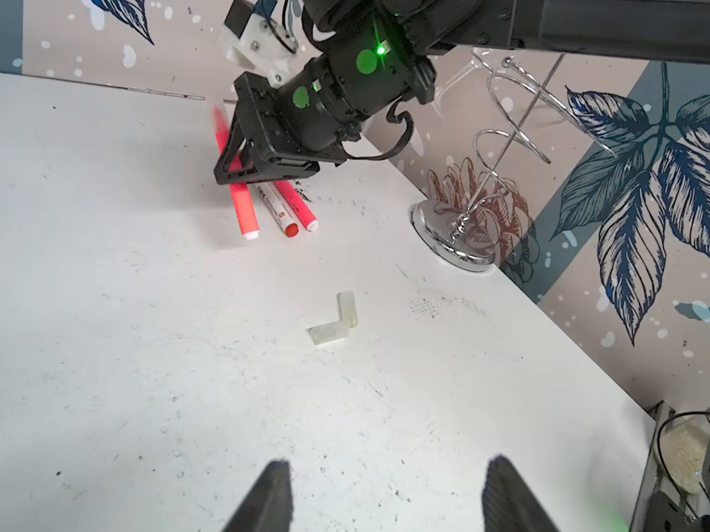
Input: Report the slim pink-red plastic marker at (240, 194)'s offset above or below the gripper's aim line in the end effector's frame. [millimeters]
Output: Down: 69 millimetres
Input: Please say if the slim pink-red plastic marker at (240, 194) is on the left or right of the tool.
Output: Left
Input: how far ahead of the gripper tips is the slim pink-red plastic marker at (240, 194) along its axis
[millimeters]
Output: About 322 millimetres
